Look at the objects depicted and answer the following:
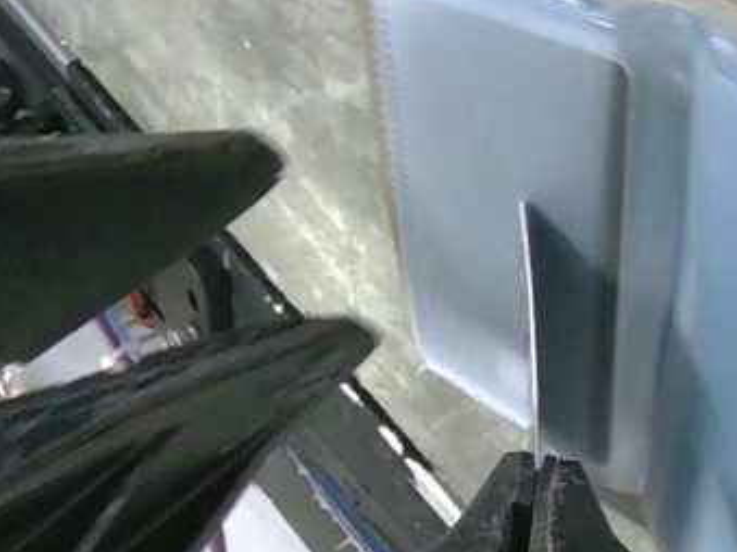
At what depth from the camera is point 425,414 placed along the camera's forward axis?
268mm

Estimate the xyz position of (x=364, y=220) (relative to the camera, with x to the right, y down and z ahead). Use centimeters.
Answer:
(0.0, -1.4, 25.4)

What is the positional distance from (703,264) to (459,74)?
56 mm

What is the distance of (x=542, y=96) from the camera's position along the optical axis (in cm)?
15.5

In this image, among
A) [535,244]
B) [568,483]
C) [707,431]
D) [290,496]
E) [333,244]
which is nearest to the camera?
[568,483]

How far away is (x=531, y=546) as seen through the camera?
10.2 centimetres

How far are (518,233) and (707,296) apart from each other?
0.139 feet

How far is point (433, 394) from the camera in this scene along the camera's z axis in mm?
259

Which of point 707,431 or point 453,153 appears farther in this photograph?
point 453,153

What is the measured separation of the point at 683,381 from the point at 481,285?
0.050 metres

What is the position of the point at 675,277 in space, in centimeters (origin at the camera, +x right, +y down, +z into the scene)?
(5.1, 0.0, 15.3)

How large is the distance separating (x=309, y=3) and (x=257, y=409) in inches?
4.51

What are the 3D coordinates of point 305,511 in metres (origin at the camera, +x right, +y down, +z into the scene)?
(-0.023, 0.091, 0.371)

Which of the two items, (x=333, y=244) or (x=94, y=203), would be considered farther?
(x=333, y=244)

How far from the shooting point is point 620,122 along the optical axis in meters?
0.145

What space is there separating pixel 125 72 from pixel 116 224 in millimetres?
187

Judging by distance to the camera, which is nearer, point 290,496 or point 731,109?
point 731,109

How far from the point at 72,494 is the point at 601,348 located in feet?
0.294

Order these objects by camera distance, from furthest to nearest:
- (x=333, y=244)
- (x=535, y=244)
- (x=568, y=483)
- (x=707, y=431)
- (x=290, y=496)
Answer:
(x=290, y=496), (x=333, y=244), (x=535, y=244), (x=707, y=431), (x=568, y=483)

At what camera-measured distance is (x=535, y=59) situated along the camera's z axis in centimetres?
15.3

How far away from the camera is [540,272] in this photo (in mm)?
174

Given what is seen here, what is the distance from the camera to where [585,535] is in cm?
10.2

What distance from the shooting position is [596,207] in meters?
0.155
